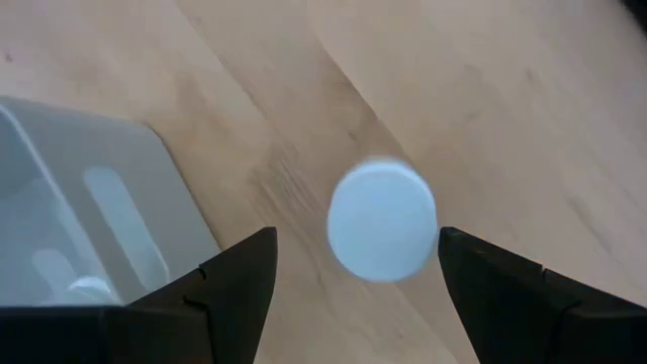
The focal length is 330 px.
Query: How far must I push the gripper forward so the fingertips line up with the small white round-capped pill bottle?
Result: 0.7 centimetres
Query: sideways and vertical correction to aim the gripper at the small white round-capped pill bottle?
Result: right 1.0 centimetres, up 0.4 centimetres
